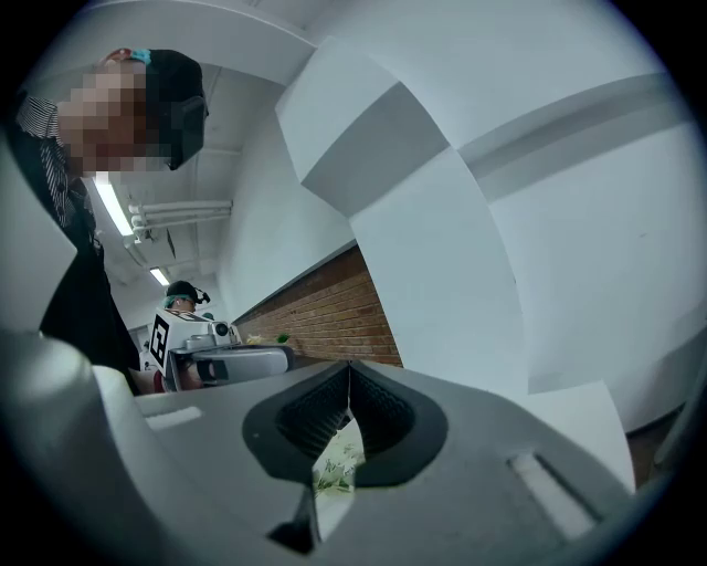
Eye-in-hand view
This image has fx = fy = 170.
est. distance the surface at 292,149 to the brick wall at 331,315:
845 mm
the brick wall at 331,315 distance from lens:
996 mm
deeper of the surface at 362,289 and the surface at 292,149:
the surface at 362,289
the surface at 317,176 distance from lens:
426 mm
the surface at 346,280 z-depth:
850 mm
